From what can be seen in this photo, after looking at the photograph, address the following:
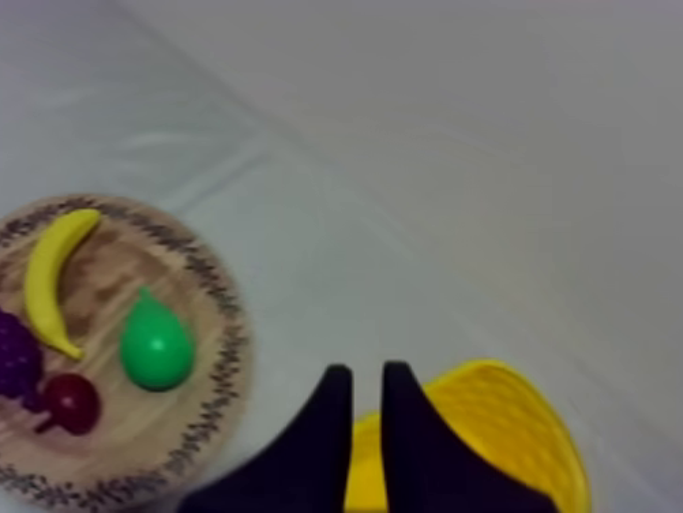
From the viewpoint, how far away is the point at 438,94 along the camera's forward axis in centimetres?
52.7

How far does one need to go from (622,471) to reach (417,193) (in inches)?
16.26

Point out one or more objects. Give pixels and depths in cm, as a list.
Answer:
- basket [517, 438]: 45.2 cm
- pear [157, 345]: 39.2 cm
- board [108, 294]: 45.6 cm

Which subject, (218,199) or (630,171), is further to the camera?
(218,199)

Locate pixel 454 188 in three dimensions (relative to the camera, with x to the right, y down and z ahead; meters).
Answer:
(0.124, -0.075, 0.573)

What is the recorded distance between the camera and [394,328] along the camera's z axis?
1.774ft

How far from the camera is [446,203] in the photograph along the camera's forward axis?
23.24 inches

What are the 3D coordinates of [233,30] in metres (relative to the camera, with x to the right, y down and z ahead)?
(-0.142, -0.287, 0.625)

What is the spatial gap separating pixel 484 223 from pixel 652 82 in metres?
0.244

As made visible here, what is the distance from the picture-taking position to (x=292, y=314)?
0.512 meters

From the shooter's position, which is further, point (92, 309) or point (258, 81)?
point (258, 81)

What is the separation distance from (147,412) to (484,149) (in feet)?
1.350

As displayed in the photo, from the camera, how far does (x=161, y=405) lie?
41.6cm

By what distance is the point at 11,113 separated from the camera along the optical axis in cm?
51.8

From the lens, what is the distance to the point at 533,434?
0.437 m

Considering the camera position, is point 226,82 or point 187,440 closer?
point 187,440

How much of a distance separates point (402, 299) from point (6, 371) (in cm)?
39.7

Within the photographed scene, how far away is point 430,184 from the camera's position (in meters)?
0.589
